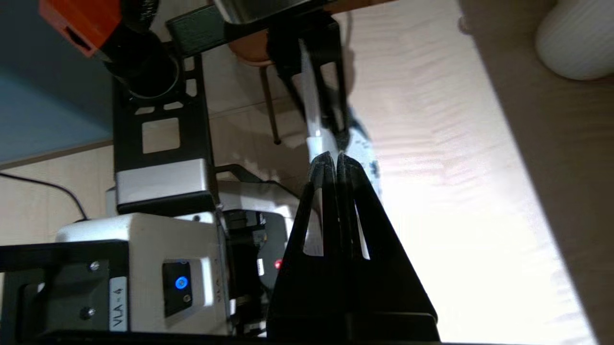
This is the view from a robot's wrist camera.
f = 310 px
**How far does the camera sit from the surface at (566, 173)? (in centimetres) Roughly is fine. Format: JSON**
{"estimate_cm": 31}

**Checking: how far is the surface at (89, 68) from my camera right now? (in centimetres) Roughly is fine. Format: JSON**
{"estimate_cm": 96}

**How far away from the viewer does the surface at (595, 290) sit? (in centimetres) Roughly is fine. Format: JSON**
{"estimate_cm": 28}

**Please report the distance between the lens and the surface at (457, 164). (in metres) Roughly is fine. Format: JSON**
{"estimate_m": 0.32}

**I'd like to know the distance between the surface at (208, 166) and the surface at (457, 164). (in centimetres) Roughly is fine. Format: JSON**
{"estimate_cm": 36}

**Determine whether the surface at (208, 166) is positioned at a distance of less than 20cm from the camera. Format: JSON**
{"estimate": false}

